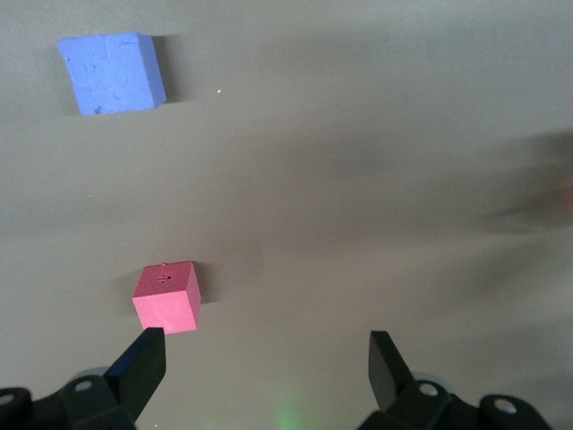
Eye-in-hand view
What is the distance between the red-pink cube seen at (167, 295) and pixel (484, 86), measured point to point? 42.7 cm.
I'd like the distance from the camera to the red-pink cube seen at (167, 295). 38.4 cm.
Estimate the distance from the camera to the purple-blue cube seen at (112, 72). 28.2 cm.
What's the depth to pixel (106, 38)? 27.2 cm.
